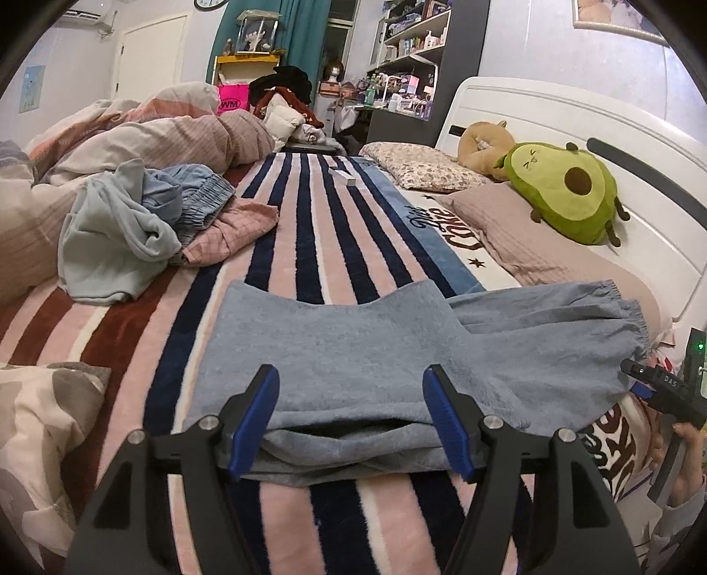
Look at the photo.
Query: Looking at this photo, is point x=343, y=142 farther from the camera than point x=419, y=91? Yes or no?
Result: Yes
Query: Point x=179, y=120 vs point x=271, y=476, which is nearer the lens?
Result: Point x=271, y=476
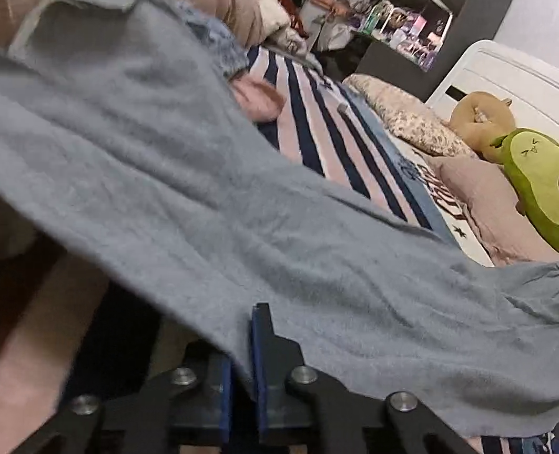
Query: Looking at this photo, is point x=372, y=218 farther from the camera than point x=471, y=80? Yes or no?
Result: No
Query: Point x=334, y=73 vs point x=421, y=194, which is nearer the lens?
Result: Point x=421, y=194
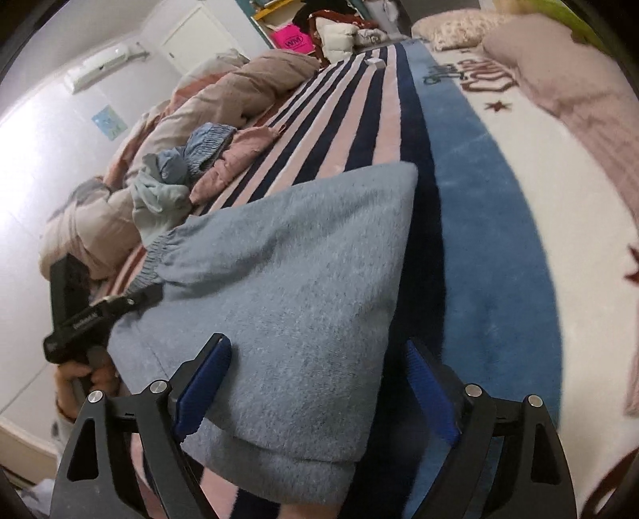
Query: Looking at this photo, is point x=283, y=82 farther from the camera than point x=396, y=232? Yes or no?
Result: Yes
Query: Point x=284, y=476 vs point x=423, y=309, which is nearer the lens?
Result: Point x=284, y=476
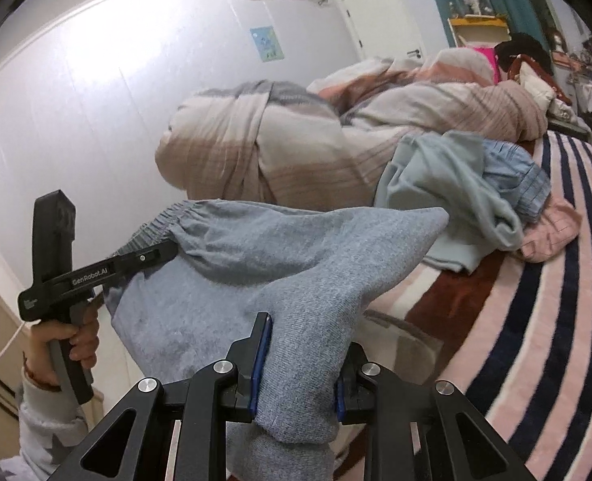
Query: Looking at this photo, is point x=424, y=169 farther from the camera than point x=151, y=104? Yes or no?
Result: No
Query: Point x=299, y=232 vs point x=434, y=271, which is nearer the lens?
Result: Point x=299, y=232
